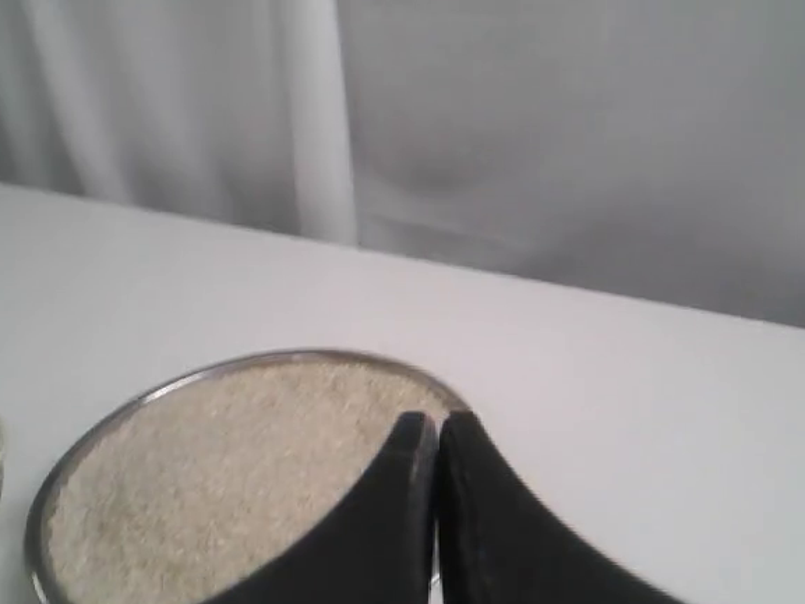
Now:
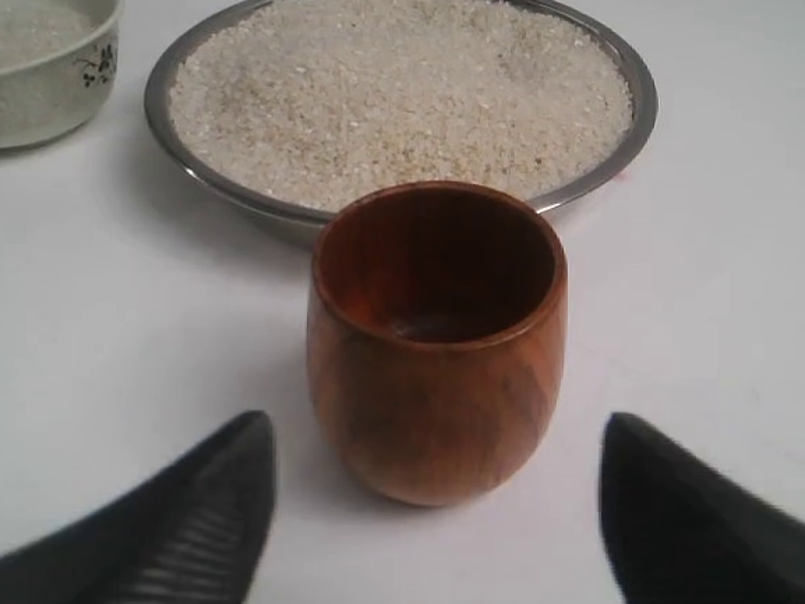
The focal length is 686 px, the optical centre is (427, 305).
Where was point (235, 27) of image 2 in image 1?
[116, 432]
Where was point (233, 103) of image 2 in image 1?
[109, 529]
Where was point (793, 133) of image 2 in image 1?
[613, 455]
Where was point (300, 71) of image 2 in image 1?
[171, 492]
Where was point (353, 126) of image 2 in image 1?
[220, 544]
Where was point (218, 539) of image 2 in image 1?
on the gripper
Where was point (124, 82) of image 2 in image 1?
[12, 491]
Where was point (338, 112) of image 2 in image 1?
[206, 530]
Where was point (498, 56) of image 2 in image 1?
[356, 422]
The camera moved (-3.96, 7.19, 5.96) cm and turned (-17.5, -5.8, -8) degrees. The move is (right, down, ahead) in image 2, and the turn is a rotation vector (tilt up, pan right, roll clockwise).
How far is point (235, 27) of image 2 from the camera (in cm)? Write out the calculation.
In image 1: (116, 432)
Lens distortion: small
Without the rotation = (116, 432) rotated by (17.5, 5.8, 8) degrees = (197, 182)
Shift in y = 182 - 27 = 155 px
Pixels from centre = 182 - 305 = -123 px
Depth = (focal length * move down - pixels from centre * move ahead) / shift = (686 * 7.19 - (-123) * 5.96) / 155 = (4932.34 - (-733.08)) / 155 = 5665.42 / 155 = 36.6 cm
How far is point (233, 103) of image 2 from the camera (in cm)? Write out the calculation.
In image 1: (109, 529)
Lens distortion: small
Without the rotation = (109, 529) rotated by (17.5, 5.8, 8) degrees = (189, 271)
Shift in y = 271 - 103 = 168 px
Pixels from centre = 271 - 305 = -34 px
Depth = (focal length * move down - pixels from centre * move ahead) / shift = (686 * 7.19 - (-34) * 5.96) / 168 = (4932.34 - (-202.64)) / 168 = 5134.98 / 168 = 30.6 cm
